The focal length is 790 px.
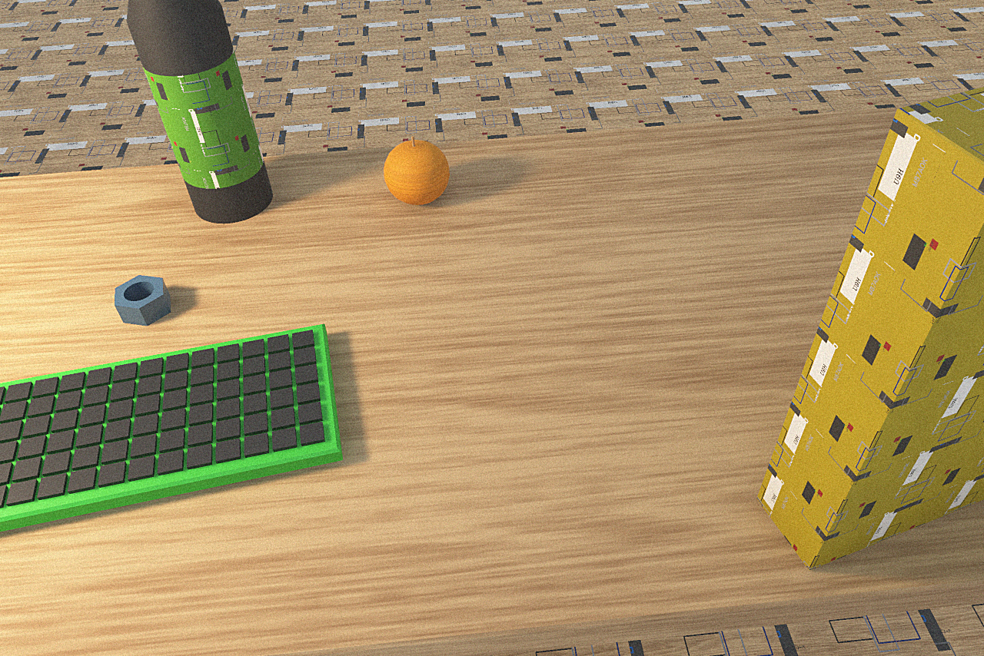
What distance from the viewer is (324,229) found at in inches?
29.15

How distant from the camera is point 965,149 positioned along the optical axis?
0.30m

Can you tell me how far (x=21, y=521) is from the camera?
1.686 ft

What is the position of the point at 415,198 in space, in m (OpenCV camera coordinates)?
(-0.071, -0.121, 0.737)

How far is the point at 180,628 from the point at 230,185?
1.333 feet

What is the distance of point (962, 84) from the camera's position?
7.283 ft

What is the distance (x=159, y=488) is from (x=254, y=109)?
6.319ft

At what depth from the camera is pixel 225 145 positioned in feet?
2.29

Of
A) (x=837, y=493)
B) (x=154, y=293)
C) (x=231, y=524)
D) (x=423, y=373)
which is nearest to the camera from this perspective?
(x=837, y=493)

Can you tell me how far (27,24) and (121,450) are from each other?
279.6cm

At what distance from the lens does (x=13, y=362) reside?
628mm

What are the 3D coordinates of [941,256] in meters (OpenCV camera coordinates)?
(0.181, -0.029, 0.319)

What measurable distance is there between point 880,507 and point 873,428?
9.2 cm

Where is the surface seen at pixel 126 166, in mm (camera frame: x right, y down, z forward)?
(-951, -421, 2055)

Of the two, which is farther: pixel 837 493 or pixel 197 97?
pixel 197 97

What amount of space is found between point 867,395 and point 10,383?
1.913ft

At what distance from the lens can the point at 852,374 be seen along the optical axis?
0.39 m

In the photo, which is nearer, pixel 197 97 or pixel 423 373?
pixel 423 373

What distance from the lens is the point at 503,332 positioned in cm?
63.5

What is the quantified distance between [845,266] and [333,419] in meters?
0.35

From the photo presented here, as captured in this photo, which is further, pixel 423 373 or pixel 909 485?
pixel 423 373

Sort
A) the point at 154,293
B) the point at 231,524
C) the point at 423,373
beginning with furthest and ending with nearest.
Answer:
the point at 154,293
the point at 423,373
the point at 231,524

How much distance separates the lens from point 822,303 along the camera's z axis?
64.7 centimetres
